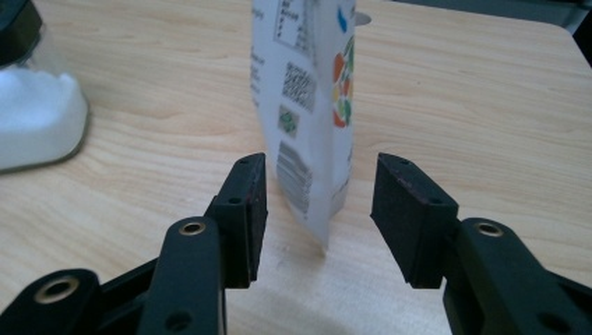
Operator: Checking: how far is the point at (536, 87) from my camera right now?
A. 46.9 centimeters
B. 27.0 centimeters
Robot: B.
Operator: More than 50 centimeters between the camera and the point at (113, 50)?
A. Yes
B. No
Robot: B.
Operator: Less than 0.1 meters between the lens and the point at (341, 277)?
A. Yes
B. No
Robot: B.
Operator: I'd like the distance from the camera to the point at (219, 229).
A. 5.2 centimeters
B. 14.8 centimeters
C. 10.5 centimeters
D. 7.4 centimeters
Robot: D.
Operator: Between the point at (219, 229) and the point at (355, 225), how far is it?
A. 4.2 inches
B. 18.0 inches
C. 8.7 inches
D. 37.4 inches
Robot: A.
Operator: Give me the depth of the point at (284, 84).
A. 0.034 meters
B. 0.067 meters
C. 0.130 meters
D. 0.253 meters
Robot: C.
